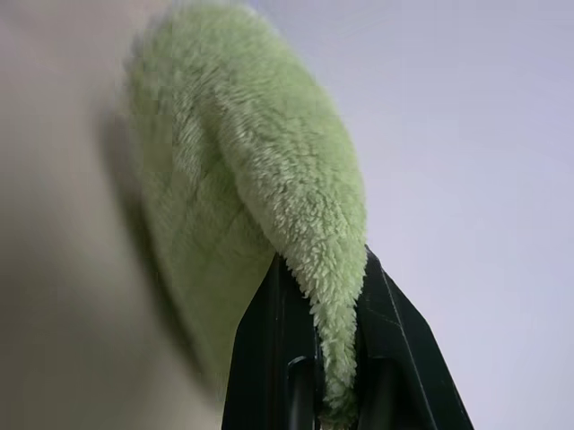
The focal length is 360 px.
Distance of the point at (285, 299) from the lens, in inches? Approx. 2.5 inches
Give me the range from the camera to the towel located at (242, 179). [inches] Approx. 3.0 inches
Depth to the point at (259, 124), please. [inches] Approx. 2.9 inches
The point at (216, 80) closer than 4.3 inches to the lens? Yes
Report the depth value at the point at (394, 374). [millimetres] Approx. 59 millimetres
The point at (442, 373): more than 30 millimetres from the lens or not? Yes
